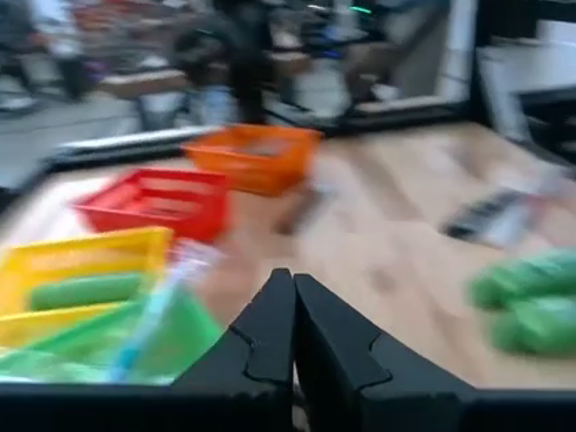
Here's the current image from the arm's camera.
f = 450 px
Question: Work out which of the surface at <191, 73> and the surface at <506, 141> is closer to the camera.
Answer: surface at <191, 73>

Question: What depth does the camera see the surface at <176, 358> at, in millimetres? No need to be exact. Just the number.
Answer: 316

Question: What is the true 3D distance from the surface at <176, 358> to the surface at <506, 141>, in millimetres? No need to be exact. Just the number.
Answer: 627

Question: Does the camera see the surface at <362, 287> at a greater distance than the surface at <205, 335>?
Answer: Yes

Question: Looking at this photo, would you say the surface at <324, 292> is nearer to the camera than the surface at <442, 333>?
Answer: Yes

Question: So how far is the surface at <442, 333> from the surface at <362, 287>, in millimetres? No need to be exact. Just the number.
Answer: 85

